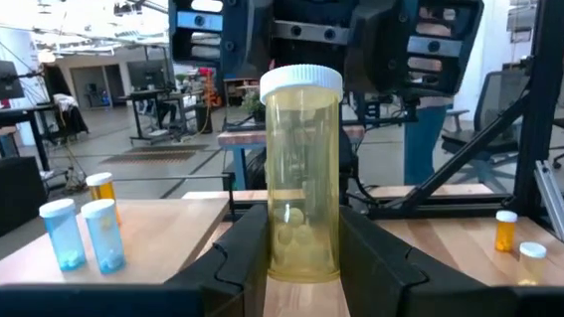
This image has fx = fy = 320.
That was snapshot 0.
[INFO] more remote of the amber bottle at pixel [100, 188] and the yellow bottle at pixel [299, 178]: the amber bottle
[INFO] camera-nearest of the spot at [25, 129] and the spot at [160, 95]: the spot at [25, 129]
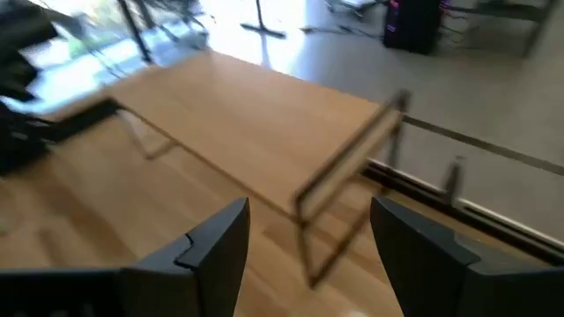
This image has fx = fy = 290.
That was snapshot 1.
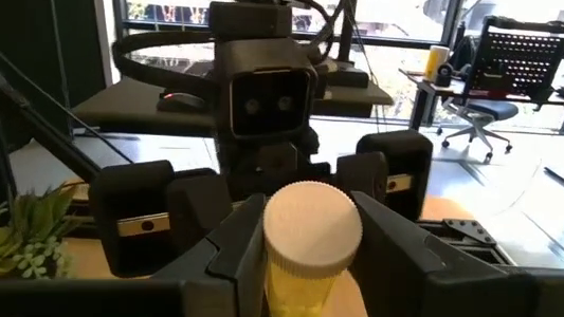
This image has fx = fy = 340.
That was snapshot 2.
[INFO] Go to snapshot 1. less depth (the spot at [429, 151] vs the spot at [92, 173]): the spot at [92, 173]
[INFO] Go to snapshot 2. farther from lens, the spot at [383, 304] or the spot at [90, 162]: the spot at [90, 162]
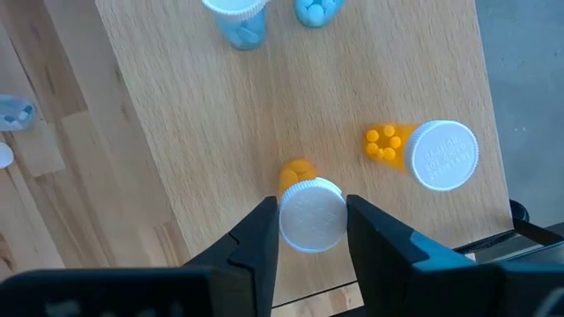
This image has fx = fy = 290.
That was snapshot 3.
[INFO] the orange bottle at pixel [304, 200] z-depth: 10.2 cm
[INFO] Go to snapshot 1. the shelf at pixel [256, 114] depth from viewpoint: 37.3 cm
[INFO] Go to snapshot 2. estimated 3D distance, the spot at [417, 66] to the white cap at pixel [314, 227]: 280.9 cm
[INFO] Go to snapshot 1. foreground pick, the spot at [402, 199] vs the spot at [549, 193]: the spot at [402, 199]
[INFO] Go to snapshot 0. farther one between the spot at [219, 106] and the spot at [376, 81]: the spot at [219, 106]
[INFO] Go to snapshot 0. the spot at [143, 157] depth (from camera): 443.5 cm
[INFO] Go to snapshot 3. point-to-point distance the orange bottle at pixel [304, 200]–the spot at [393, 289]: 4.3 cm
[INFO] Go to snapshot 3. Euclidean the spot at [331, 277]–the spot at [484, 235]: 10.1 cm
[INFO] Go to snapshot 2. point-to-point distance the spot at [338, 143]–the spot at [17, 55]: 267.8 cm
